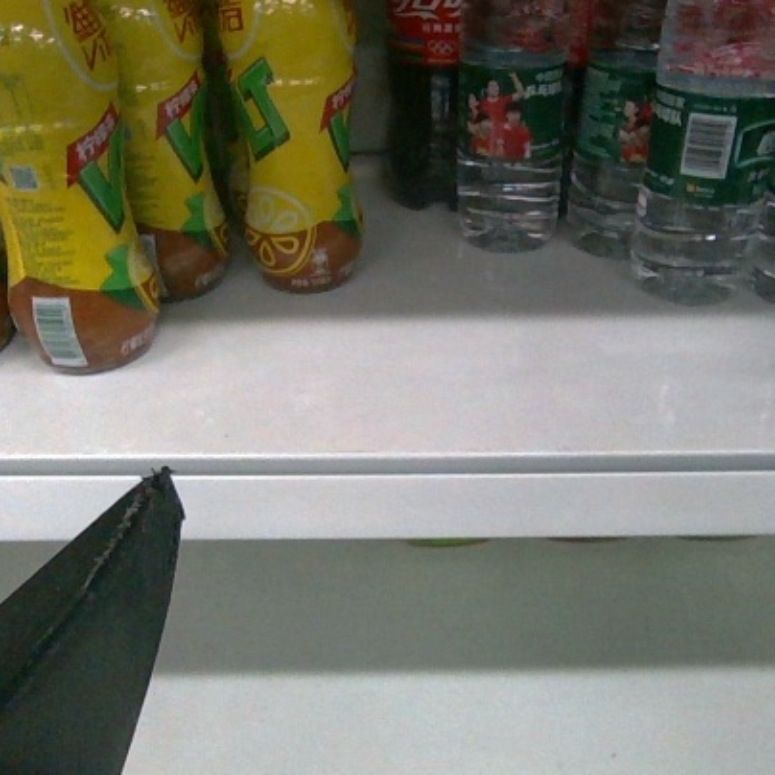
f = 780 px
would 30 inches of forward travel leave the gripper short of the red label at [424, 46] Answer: Nope.
